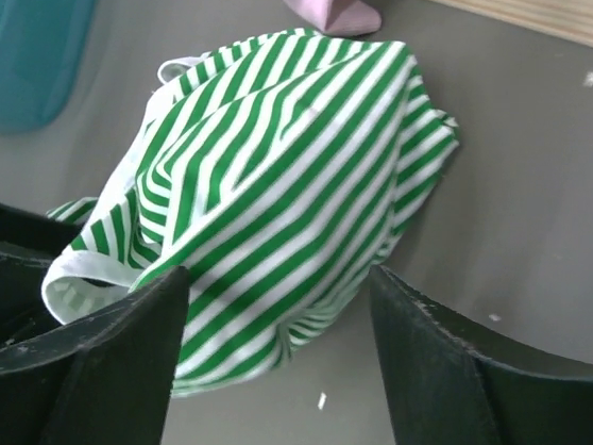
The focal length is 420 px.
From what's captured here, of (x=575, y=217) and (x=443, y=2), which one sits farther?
(x=443, y=2)

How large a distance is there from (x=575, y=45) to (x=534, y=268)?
0.097m

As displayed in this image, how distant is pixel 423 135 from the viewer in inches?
7.34

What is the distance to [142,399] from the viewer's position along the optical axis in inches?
3.88

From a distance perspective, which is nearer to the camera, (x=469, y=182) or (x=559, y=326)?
(x=559, y=326)

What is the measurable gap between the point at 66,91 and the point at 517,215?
1.239 feet

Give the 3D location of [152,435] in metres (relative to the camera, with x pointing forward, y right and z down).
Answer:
(0.106, -0.037, 0.054)

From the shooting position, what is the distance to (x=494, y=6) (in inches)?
7.35

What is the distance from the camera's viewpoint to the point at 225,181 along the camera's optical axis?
0.499 ft

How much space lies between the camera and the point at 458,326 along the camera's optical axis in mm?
92

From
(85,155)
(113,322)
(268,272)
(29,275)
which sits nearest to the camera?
(113,322)

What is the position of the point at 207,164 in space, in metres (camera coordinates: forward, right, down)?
(0.157, -0.034, -0.022)

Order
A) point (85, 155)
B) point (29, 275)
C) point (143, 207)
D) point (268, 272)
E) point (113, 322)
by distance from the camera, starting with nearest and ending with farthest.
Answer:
point (113, 322) < point (268, 272) < point (143, 207) < point (29, 275) < point (85, 155)

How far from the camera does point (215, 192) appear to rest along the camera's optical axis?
153 mm

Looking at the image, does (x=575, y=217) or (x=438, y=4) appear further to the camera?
(x=438, y=4)

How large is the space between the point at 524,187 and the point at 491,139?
0.086 ft

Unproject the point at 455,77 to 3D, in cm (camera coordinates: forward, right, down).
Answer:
(20.0, 7.7, -7.0)

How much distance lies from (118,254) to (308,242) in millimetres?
85

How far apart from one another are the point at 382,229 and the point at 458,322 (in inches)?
3.24

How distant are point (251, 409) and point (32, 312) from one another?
0.120 metres

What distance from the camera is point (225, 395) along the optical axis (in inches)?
9.15

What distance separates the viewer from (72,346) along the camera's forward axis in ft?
0.255

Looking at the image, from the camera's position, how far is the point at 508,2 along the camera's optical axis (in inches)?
7.05
